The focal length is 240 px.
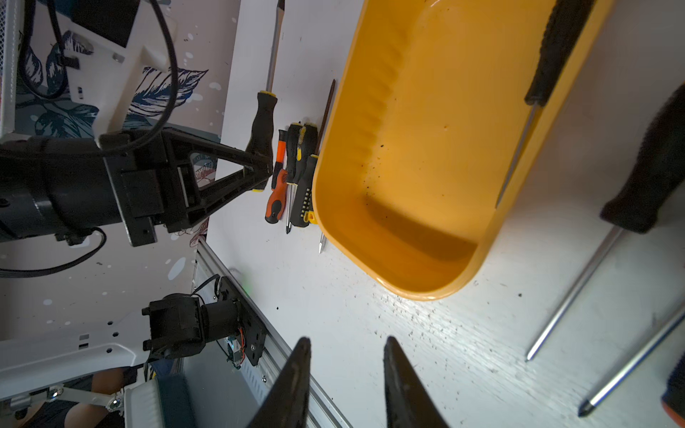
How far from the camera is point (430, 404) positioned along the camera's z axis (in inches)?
2.51

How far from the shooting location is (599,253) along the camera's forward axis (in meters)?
0.146

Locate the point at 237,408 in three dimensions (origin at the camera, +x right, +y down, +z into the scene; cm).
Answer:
(-19.8, 34.5, 45.2)

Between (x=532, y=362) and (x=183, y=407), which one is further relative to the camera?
(x=183, y=407)

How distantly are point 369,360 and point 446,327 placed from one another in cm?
9.7

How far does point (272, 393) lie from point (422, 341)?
0.626ft

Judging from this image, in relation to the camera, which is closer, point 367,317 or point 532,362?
point 532,362

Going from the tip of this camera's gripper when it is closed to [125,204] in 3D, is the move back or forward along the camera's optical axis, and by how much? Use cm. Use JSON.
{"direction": "forward", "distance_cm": 4.6}

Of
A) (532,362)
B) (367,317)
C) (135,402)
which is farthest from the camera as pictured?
(135,402)

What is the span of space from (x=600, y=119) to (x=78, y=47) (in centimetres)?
31.1

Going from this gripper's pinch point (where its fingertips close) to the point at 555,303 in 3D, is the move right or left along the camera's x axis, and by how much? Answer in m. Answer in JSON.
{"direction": "right", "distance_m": 0.142}

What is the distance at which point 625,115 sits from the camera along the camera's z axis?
0.143m

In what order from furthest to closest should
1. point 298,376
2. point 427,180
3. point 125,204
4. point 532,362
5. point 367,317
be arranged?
point 367,317 → point 427,180 → point 532,362 → point 125,204 → point 298,376

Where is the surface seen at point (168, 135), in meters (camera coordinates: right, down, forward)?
(-0.108, -0.045, 0.150)

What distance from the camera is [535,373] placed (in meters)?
0.165

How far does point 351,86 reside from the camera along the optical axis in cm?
21.4

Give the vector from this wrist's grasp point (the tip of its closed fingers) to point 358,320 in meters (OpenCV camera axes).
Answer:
(0.018, 0.063, 0.176)

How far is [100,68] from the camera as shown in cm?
13.9

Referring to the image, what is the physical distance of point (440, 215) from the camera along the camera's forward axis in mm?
212

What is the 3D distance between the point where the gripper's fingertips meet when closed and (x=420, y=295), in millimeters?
80

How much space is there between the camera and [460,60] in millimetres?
208

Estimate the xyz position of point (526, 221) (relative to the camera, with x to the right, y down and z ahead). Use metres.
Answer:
(0.132, 0.006, 0.172)

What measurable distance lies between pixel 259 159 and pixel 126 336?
0.330 meters

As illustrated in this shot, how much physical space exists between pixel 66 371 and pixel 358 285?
35.7 centimetres

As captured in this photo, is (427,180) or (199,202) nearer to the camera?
(199,202)

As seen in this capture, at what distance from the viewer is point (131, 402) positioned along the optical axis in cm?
57.0

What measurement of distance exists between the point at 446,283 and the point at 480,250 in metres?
0.028
